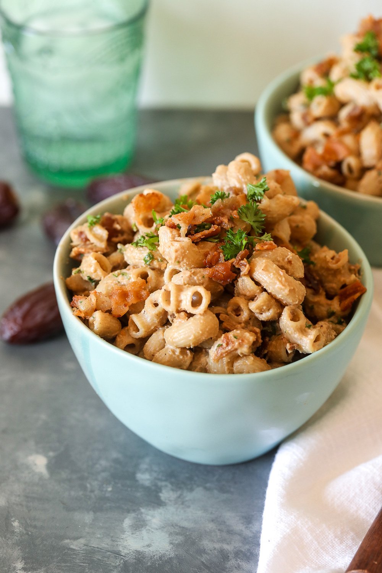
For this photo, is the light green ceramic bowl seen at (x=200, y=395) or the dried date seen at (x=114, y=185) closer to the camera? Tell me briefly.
That would be the light green ceramic bowl.

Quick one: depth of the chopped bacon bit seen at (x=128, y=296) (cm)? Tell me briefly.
That's 39.0 cm.

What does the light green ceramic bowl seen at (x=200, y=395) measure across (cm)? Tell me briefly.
Something like 11.0 cm.

